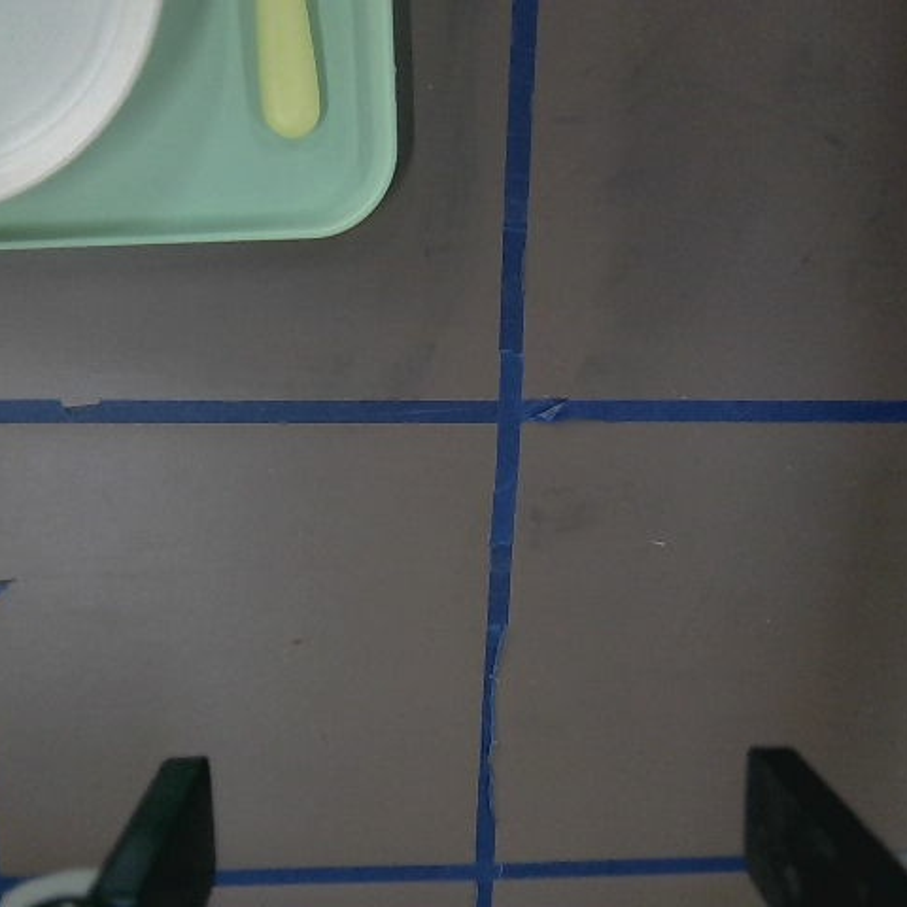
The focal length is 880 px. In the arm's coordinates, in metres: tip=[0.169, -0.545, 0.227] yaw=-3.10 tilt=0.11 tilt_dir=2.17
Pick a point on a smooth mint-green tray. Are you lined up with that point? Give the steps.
Smooth mint-green tray: at (188, 169)
Where the gripper would land: (408, 486)
Error right in the picture: about -0.084 m
Error up in the picture: about 0.134 m
Picture right, in the arm's axes = (cos(yaw), sin(yaw)) = (cos(-3.10), sin(-3.10)) = (-0.999, -0.042)
Picture up, in the arm's axes = (-sin(yaw), cos(yaw)) = (0.042, -0.999)
Move = error right * picture right + error up * picture up = -0.084 * (-0.999, -0.042) + 0.134 * (0.042, -0.999) = (0.090, -0.130) m
Target = tip + move = (0.169, -0.545) + (0.090, -0.130) = (0.259, -0.675) m
Length of the move = sqrt(0.090^2 + (-0.130)^2) = 0.158 m
Lined up (within 0.02 m)? 0.158 >= 0.02, so no
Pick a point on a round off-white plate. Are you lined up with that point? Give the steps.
Round off-white plate: at (36, 70)
Where the gripper would land: (408, 486)
Error right in the picture: about -0.137 m
Error up in the picture: about 0.171 m
Picture right, in the arm's axes = (cos(yaw), sin(yaw)) = (cos(-3.10), sin(-3.10)) = (-0.999, -0.042)
Picture up, in the arm's axes = (-sin(yaw), cos(yaw)) = (0.042, -0.999)
Move = error right * picture right + error up * picture up = -0.137 * (-0.999, -0.042) + 0.171 * (0.042, -0.999) = (0.144, -0.165) m
Target = tip + move = (0.169, -0.545) + (0.144, -0.165) = (0.313, -0.710) m
Length of the move = sqrt(0.144^2 + (-0.165)^2) = 0.219 m
Lined up (within 0.02 m)? 0.219 >= 0.02, so no
